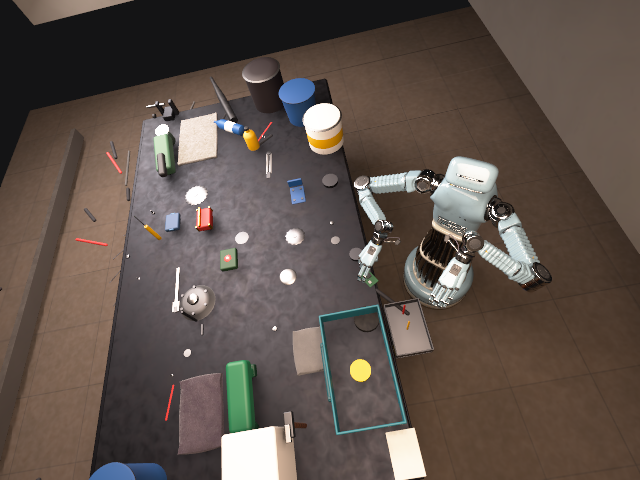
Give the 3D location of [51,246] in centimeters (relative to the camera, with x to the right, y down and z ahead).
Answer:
(-249.0, 6.0, 324.8)

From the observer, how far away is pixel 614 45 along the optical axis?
1.244m

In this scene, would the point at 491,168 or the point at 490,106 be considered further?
the point at 490,106

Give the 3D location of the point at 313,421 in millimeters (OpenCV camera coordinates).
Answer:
(-30, 836, 1613)

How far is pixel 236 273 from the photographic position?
2.039 m

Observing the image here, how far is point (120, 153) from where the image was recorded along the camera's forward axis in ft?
12.762

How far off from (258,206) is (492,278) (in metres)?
1.795

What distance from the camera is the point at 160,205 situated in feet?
7.784

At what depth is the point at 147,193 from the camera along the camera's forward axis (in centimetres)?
244.3

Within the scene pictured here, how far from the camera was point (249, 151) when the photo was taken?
2489 mm

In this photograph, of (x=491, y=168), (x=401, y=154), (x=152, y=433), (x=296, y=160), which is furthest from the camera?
(x=401, y=154)

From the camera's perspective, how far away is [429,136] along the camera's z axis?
3.352 metres

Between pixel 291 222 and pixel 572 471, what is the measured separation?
218.0 centimetres

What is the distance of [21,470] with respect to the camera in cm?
246.6

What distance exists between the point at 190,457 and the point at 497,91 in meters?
3.916

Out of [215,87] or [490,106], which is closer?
[215,87]

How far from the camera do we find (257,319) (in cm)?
188.6

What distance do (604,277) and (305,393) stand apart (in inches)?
90.74

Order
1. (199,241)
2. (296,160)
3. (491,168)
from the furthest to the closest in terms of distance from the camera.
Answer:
(296,160) → (199,241) → (491,168)

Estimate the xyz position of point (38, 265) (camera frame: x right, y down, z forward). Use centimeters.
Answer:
(-246.7, 22.3, 307.0)

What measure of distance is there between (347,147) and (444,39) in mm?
1878

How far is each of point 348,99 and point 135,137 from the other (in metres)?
2.437
